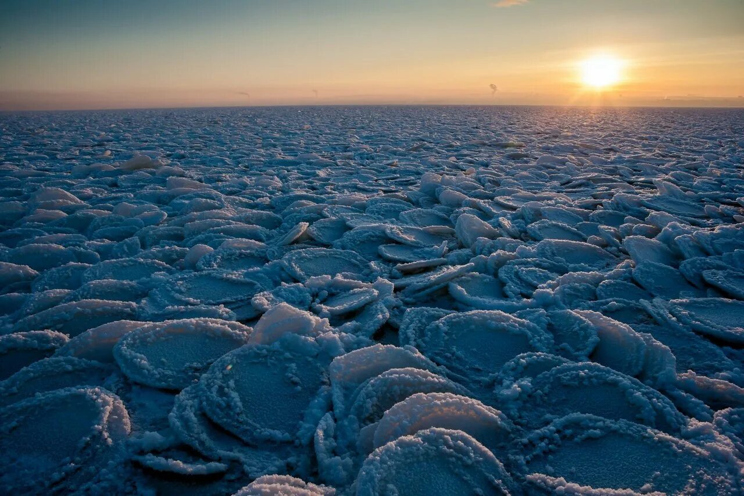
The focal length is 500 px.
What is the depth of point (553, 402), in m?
1.43
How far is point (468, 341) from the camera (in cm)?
169.5
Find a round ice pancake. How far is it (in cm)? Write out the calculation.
Location: (596, 398)
Endpoints: (521, 395), (685, 418)
Apparent span = sqrt((685 - 521)**2 + (418 - 395)**2) = 166 px
Real span ~ 47.0 cm
Depth = focal length * real span / apparent span = 500 * 47.0 / 166 = 141.6 cm
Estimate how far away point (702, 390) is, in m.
1.46
